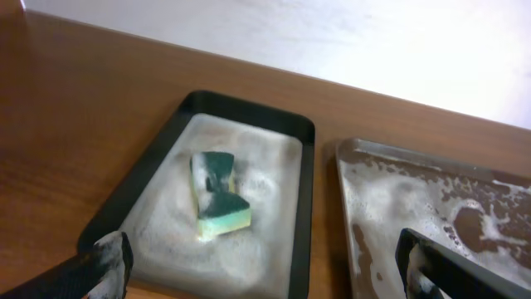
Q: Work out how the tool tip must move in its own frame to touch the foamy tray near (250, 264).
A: left 1.5 cm, down 14.2 cm, forward 11.5 cm
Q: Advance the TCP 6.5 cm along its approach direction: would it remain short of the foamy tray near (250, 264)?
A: yes
